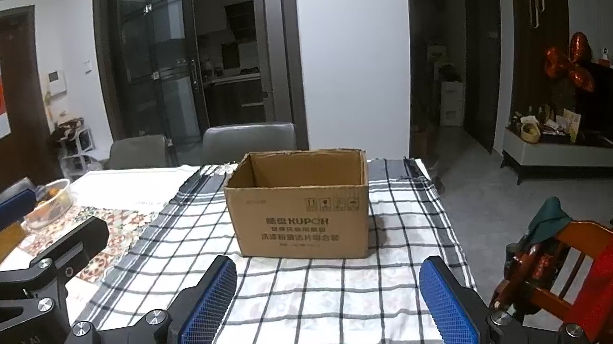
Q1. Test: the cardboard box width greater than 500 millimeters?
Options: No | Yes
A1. No

